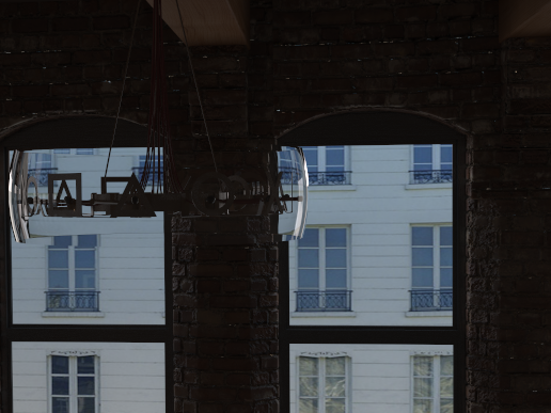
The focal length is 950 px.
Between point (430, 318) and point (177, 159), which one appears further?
point (430, 318)

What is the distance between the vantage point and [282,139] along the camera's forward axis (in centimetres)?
481

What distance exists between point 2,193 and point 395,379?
2244mm

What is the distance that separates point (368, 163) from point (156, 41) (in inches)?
95.9

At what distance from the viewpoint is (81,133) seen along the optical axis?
486 centimetres

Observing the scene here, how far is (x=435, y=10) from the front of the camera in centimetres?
458

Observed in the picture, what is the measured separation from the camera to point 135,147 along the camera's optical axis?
2.17 m

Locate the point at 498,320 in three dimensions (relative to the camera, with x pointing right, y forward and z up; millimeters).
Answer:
(1070, 4631, -552)

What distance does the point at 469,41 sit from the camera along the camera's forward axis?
15.0 ft

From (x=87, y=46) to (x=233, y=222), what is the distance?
8.82ft

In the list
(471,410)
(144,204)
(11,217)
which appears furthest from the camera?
(471,410)

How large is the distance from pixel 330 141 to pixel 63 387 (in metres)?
1.89

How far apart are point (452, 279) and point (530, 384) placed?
0.63 metres

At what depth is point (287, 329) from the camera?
485cm

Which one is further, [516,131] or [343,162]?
[343,162]

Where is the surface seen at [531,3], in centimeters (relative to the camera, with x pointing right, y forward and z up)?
(102, 389, 81)

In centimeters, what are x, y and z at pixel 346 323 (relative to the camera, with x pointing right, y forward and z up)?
(36, 486, -60)

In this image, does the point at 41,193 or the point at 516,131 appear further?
the point at 516,131

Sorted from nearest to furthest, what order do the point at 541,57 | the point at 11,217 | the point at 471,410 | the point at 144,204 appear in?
the point at 144,204, the point at 11,217, the point at 541,57, the point at 471,410

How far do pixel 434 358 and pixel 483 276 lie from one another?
0.49 metres

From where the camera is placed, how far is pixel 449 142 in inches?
189

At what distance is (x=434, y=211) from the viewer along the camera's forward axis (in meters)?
4.83

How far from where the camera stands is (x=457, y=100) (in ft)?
15.0
